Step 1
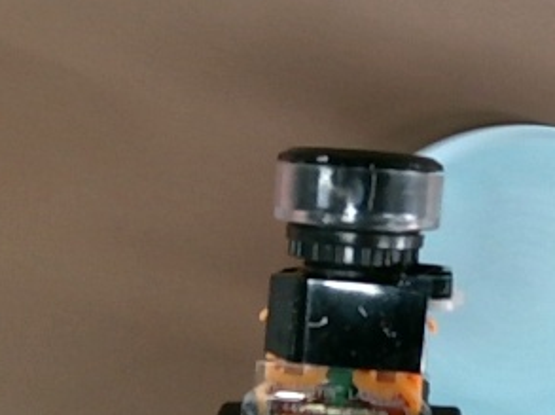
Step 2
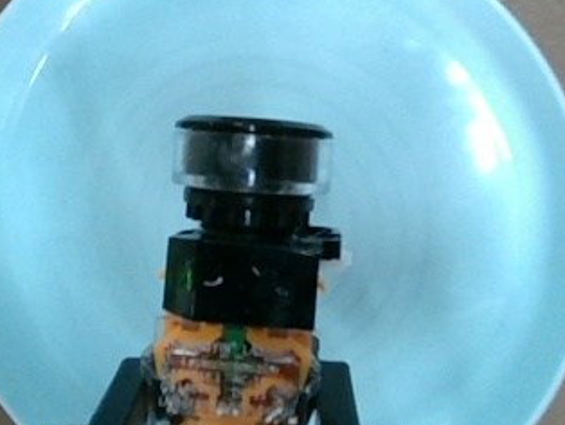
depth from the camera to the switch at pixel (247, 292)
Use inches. 5.8 inches
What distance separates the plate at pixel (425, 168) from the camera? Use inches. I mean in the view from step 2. 7.7 inches
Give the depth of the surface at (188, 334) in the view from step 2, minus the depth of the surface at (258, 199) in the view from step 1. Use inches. -9.0 inches
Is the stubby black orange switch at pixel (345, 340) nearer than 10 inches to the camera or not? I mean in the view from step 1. yes
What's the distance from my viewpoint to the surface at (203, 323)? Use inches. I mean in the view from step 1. 16.0 inches
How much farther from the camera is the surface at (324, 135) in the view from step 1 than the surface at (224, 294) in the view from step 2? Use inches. 8.4 inches
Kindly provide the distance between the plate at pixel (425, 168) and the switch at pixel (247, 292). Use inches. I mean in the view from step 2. 2.9 inches
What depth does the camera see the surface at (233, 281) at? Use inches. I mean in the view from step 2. 5.8 inches
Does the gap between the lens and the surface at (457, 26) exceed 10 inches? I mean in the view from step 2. no
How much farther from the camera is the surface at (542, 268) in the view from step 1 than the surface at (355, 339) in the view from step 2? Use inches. 5.5 inches
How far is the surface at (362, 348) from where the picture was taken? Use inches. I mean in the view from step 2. 8.3 inches
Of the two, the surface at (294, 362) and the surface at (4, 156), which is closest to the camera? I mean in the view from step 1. the surface at (294, 362)
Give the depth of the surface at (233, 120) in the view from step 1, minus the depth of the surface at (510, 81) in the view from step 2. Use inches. 7.3 inches
